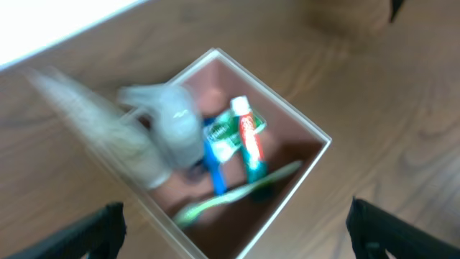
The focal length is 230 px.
**Could you work out the full three-part move from my fingertips to the green toothbrush seen at column 185, row 216? Don't use digits.**
Left two inches, down six inches and forward six inches.

**How do I reposition the tool tip sideways and up or down so it's aimed at the container seen at column 223, row 236? Don't use digits.**
Left zero inches and down seven inches.

**How far back from the lens is the container seen at column 223, row 236? Don't use digits.**
Twelve inches.

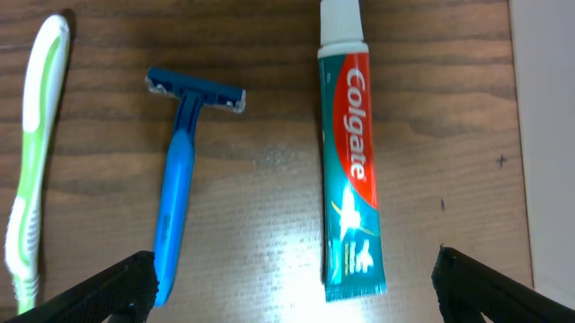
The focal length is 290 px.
**Could you work out the full three-part move from my fingertips to the green-and-white toothbrush seen at column 48, row 56? Don't use digits.**
Left four inches, up two inches and forward two inches.

**How do I reposition the tool tip sideways and up or down so it's aimed at the blue razor seen at column 199, row 92? Don't use digits.**
Left one inch and up two inches.

**How far back from the lens is the blue razor seen at column 199, row 92? Don't use digits.**
Five inches.

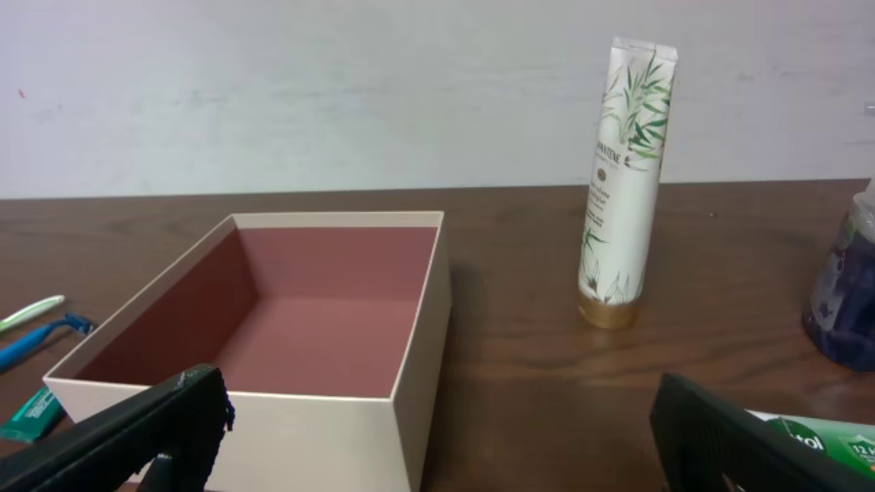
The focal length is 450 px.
**How far back from the lens is the blue razor seen at column 22, row 347? Don't use digits.**
Fifteen inches.

